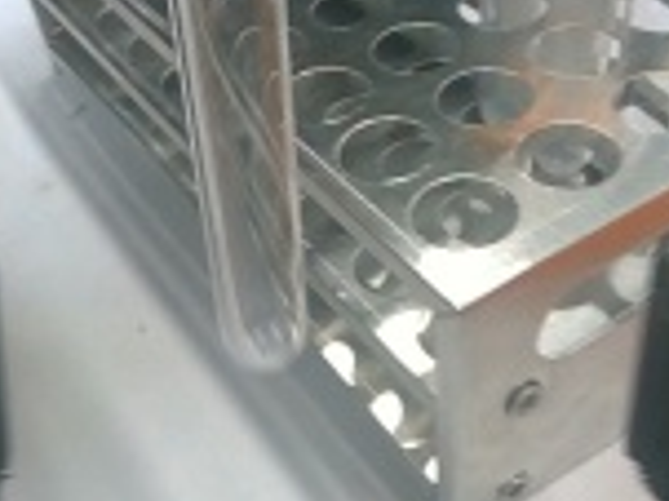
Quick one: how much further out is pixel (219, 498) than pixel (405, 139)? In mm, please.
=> 32 mm.
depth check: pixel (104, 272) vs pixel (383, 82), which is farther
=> Pixel (104, 272).
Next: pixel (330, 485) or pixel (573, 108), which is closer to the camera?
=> Pixel (573, 108).
